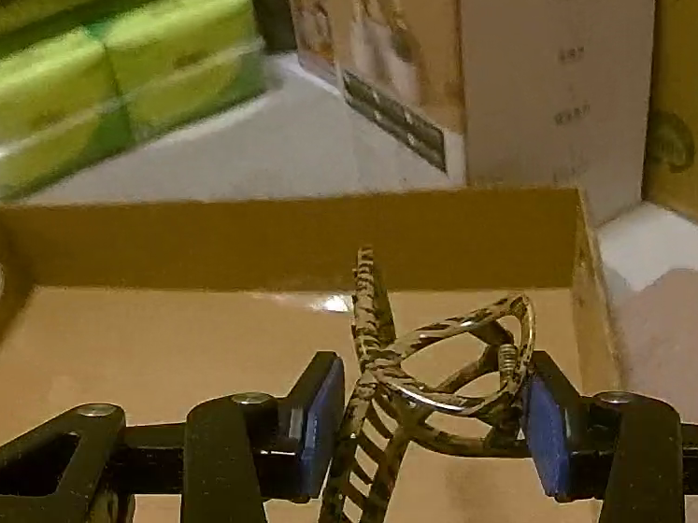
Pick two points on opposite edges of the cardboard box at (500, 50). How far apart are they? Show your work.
Physical size ≈ 17.5 cm
Edge pixels: (335, 38), (650, 61)
Size in the image = √((650 - 335)² + (61 - 38)²) = 316 px
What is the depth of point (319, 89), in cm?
59.3
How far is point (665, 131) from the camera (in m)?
0.391
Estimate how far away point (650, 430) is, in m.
0.084
